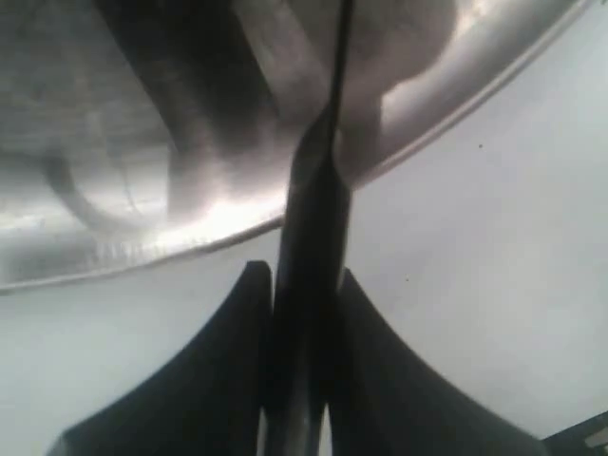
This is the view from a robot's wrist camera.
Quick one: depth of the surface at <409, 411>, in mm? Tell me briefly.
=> Depth: 63 millimeters.
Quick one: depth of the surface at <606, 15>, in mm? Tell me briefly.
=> Depth: 124 millimeters.
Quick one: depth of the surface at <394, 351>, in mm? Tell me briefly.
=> Depth: 78 millimeters.
